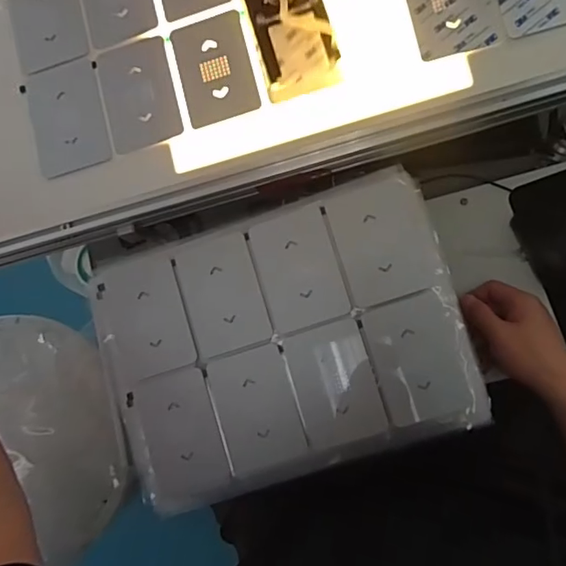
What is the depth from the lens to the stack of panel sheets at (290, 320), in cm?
51.0
